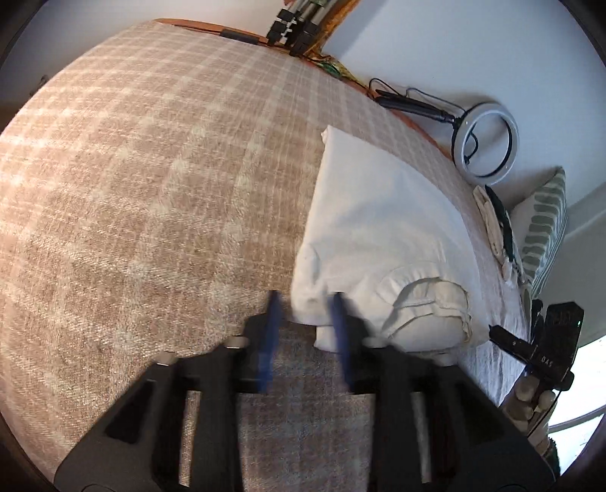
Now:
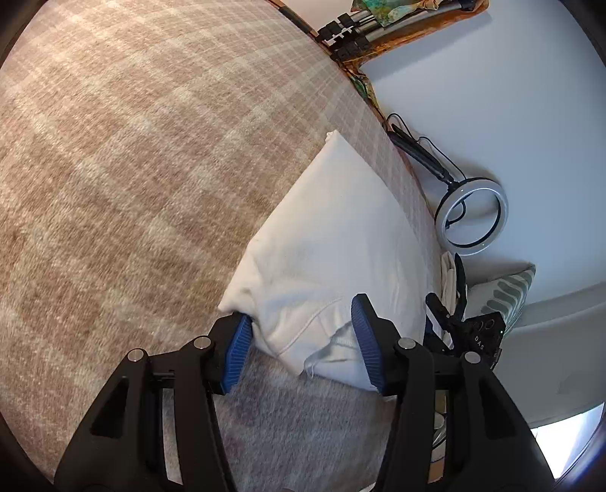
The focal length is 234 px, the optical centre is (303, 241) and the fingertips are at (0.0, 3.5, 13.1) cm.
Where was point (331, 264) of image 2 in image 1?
[371, 248]
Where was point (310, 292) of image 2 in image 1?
[362, 277]
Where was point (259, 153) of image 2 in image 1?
[271, 185]
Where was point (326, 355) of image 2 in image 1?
[396, 320]
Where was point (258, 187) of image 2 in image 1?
[284, 217]
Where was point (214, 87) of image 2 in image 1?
[204, 145]
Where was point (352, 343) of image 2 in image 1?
[419, 301]
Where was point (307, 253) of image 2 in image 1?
[347, 250]
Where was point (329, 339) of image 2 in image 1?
[392, 307]
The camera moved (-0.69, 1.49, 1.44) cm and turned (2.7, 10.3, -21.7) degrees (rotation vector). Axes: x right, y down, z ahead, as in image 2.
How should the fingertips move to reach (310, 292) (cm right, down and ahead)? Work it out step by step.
Same point in image 1: (362, 277)
Lens distortion: too large to triangulate
Estimated depth ≈ 14.6 cm
Right of the camera = (x - centre x) · depth / focal length = (310 - 303) · 14.6 / 234 = 0.4 cm
Down from the camera = (y - centre y) · depth / focal length = (292 - 241) · 14.6 / 234 = 3.2 cm
Offset = (right, down, depth) - fingertips = (0.4, 3.2, 14.6) - (0.0, 3.5, 13.1) = (0.4, -0.3, 1.5) cm
Between the fingers? no
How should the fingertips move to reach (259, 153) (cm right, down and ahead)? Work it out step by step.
Same point in image 1: (271, 185)
Lens distortion: too large to triangulate
Estimated depth ≈ 14.4 cm
Right of the camera ≈ -2.9 cm
Down from the camera ≈ -5.8 cm
Offset = (right, down, depth) - fingertips = (-2.9, -5.8, 14.4) - (0.0, 3.5, 13.1) = (-2.9, -9.3, 1.3) cm
Between the fingers? no
